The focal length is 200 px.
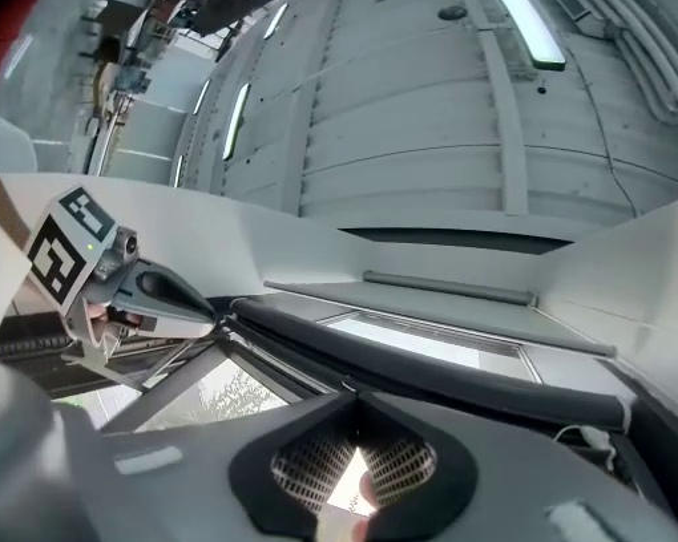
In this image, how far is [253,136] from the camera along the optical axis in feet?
8.340

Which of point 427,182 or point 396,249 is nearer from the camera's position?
point 396,249

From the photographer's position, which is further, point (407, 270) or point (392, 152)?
point (392, 152)

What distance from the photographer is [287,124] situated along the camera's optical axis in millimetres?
1797

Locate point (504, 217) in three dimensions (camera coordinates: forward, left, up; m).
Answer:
(0.773, -0.769, 0.275)

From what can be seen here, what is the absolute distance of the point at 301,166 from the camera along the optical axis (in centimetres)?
189.0

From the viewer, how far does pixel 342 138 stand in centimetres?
163.7

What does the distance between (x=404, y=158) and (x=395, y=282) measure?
960 millimetres

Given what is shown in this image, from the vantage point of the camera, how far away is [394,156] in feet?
4.438

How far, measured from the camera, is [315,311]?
2.470 feet

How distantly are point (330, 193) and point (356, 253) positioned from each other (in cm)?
97.6

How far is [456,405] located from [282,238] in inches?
22.57

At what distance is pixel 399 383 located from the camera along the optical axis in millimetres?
207

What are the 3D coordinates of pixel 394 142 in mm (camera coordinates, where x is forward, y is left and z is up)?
(1353, -388, 958)

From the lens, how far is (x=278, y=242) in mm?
587

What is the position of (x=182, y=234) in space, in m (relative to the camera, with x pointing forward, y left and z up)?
(0.378, 0.330, 0.083)

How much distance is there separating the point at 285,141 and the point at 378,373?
7.117 ft

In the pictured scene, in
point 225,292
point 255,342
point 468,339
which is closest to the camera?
point 255,342

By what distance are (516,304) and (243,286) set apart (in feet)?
3.021

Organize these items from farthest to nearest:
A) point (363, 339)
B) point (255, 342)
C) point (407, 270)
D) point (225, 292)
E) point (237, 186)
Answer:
point (237, 186)
point (407, 270)
point (225, 292)
point (255, 342)
point (363, 339)

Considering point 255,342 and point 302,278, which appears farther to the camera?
point 302,278

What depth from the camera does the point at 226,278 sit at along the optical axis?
0.472m

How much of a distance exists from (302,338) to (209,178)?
12.587ft
